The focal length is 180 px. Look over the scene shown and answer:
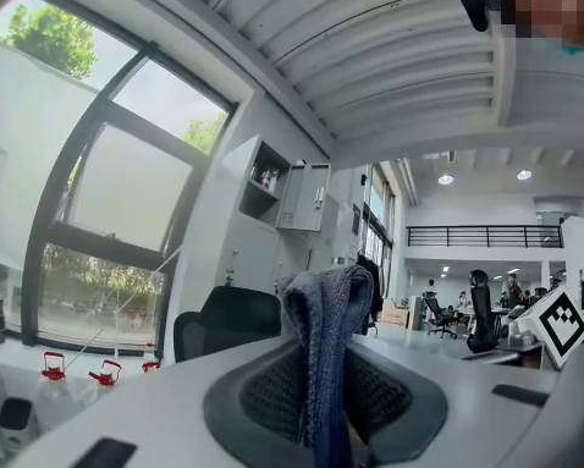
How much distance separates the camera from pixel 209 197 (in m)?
1.147

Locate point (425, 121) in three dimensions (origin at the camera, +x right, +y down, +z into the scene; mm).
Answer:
(1345, -1207, 1482)

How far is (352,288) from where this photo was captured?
0.087 m

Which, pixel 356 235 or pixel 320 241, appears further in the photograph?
pixel 356 235

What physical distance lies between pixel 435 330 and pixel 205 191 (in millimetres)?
5192

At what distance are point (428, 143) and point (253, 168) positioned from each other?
1715 mm

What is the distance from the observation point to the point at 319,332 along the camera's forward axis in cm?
7.9

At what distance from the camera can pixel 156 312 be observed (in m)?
1.192

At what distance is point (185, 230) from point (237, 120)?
96.3 cm

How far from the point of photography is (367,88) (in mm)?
1442

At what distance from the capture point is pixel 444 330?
310.1 cm

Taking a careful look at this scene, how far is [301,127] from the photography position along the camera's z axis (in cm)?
194.0

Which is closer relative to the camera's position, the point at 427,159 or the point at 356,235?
the point at 356,235

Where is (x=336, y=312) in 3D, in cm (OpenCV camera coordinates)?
(2.0, 3.6, 7.9)

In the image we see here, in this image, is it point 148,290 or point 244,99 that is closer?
point 148,290

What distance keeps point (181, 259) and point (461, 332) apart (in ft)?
20.170

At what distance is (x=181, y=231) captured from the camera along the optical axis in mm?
1345
